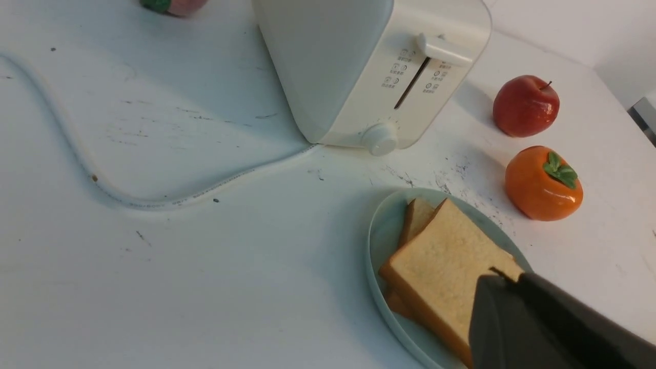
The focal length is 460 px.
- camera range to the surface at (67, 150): 29.9 cm
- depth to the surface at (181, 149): 34.5 cm
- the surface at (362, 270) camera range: 36.3 cm
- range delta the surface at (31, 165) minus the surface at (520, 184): -21.1 cm
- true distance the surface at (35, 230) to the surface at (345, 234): 21.2 cm
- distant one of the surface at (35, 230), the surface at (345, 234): The surface at (345, 234)
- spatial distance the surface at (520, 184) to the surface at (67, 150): 41.8 cm
